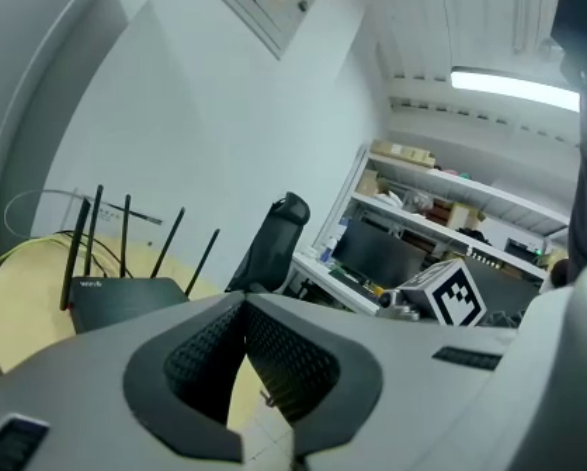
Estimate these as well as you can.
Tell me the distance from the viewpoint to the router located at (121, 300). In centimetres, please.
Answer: 32.3 cm
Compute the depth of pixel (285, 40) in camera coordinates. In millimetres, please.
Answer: 655 mm
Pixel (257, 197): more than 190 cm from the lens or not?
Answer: no
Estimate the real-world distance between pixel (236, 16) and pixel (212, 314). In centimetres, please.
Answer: 88.5 cm
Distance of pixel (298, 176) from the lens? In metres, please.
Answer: 1.493 m
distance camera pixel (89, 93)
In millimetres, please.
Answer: 306 mm
